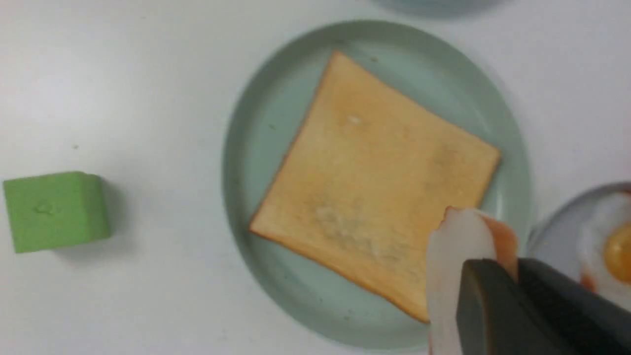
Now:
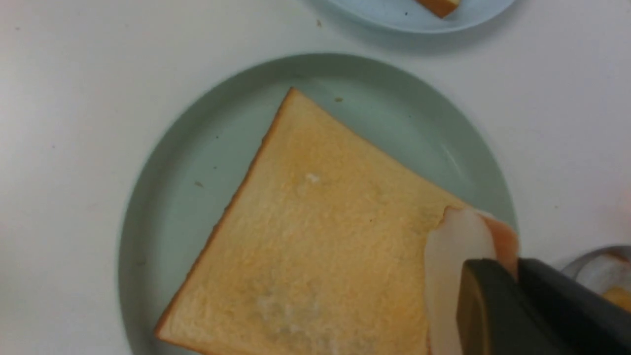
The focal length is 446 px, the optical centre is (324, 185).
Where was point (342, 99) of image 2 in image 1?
[379, 63]
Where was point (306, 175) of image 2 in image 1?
[350, 119]
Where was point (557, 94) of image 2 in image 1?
[572, 51]
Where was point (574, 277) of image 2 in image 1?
[587, 207]
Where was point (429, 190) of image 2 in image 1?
[450, 129]
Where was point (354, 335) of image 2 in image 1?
[390, 239]
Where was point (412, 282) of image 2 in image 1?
[437, 202]
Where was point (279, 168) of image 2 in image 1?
[330, 113]
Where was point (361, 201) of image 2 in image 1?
[393, 138]
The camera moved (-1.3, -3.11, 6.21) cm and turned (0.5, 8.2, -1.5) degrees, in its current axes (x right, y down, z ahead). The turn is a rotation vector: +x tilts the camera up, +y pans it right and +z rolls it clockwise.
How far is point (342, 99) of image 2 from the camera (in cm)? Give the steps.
Match in image 1: (379, 63)
Lens distortion: small
Without the rotation = (379, 63) rotated by (-0.5, -8.2, 1.5) degrees = (318, 69)
Disparity in y = 69 - 99 = -30 px
Pixels from centre = 69 - 185 = -116 px
Depth = (focal length × move down - pixels from centre × move ahead) / disparity = (446 × (-3.11) - (-116) × 6.21) / (-30) = (-1387.06 - (-720.36)) / (-30) = -666.7 / (-30) = 22.2 cm
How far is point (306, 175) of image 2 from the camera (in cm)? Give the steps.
Match in image 1: (350, 119)
Lens distortion: small
Without the rotation = (350, 119) rotated by (-0.5, -8.2, 1.5) degrees = (288, 123)
Disparity in y = 123 - 175 = -52 px
Pixels from centre = 123 - 185 = -62 px
Depth = (focal length × move down - pixels from centre × move ahead) / disparity = (446 × (-3.11) - (-62) × 6.21) / (-52) = (-1387.06 - (-385.02)) / (-52) = -1002.04 / (-52) = 19.3 cm
